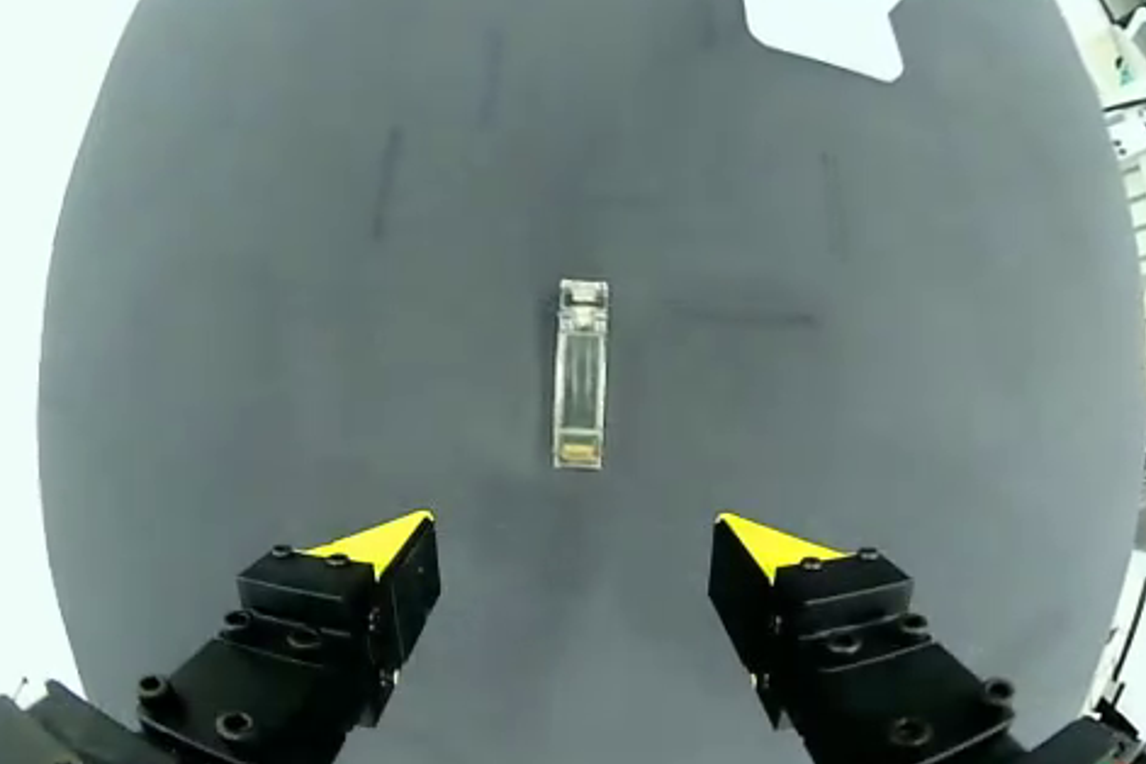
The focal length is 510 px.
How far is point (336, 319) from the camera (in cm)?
15.3
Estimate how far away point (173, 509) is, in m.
0.14
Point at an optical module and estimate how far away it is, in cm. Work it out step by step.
Pixel: (577, 375)
Endpoints: (576, 467), (584, 280)
Span in pixels = sqrt((584 - 576)^2 + (467 - 280)^2) = 187 px
Real span ≈ 5.8 cm
Distance = focal length * real span / span in pixels = 510 * 5.8 / 187 = 15.8 cm
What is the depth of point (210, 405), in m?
0.14
